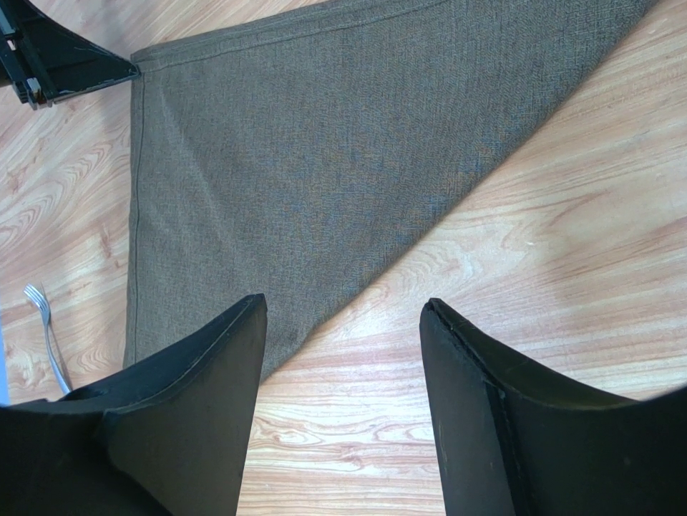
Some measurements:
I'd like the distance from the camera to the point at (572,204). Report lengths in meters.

The estimated depth of the point at (572,204) from the camera is 0.234 meters.

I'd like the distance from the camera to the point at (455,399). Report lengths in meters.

The estimated depth of the point at (455,399) from the camera is 0.100 meters.

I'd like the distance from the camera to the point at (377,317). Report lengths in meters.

The estimated depth of the point at (377,317) from the camera is 0.303 meters.

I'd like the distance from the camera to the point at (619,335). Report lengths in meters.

The estimated depth of the point at (619,335) from the camera is 0.224 meters.

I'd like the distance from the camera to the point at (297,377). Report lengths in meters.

The estimated depth of the point at (297,377) from the camera is 0.344 meters.

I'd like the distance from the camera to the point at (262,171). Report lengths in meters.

The estimated depth of the point at (262,171) from the camera is 0.359 meters.

